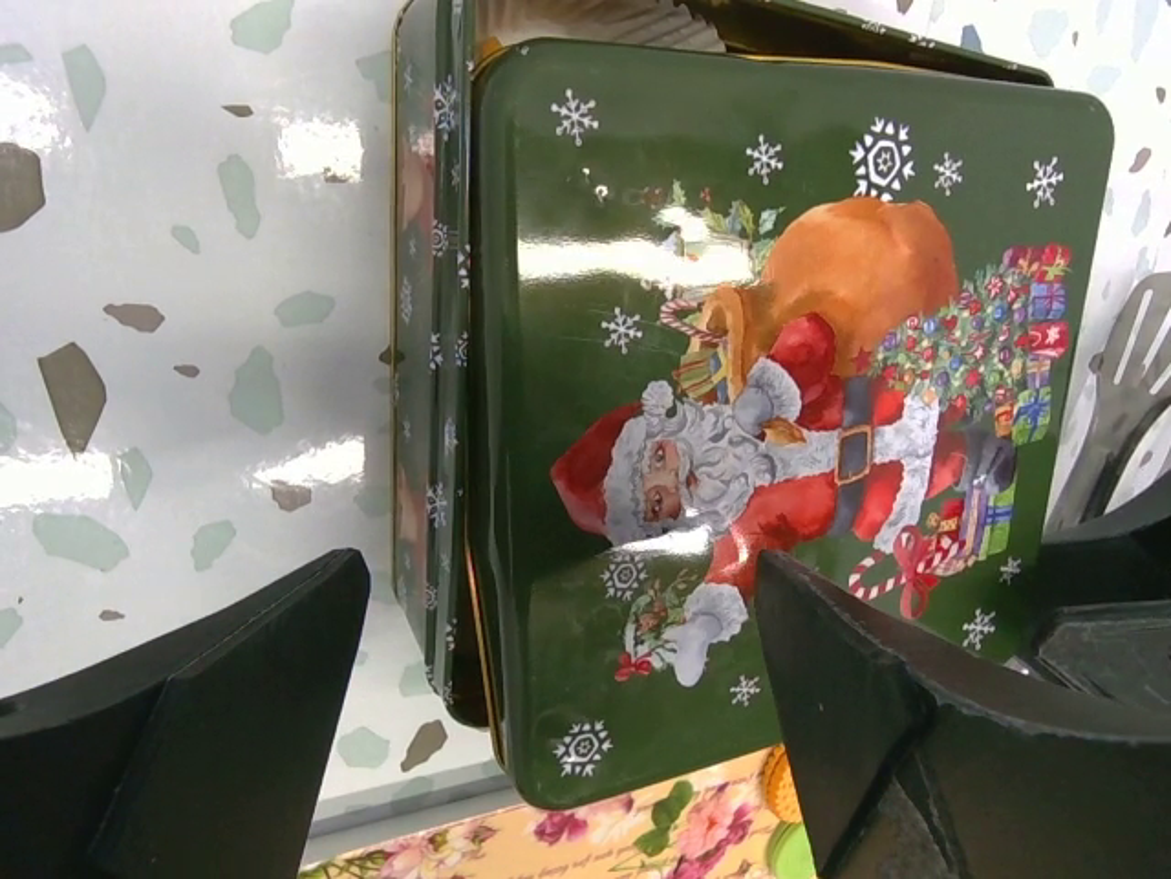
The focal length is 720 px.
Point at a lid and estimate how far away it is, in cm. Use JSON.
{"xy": [778, 293], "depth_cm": 15.4}
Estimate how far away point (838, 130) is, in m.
0.149
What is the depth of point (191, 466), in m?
0.176
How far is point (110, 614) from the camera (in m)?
0.179
